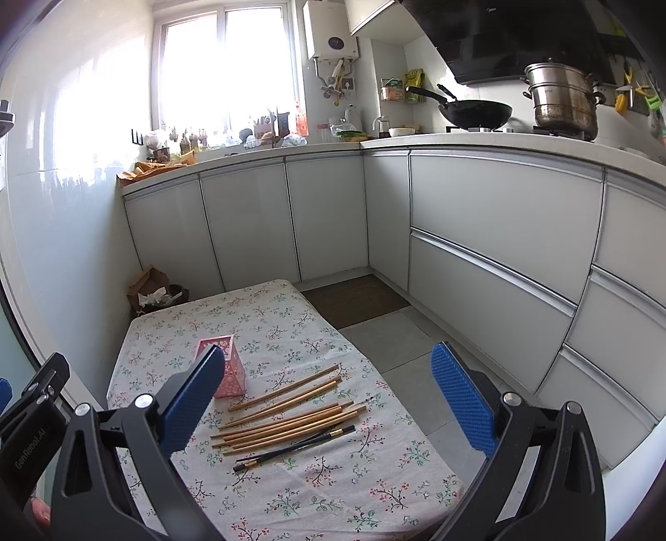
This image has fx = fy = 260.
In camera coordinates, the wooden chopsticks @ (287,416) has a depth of 39.9 cm.
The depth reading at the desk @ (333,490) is 26.4 cm.
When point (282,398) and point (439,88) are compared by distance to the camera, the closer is point (282,398).
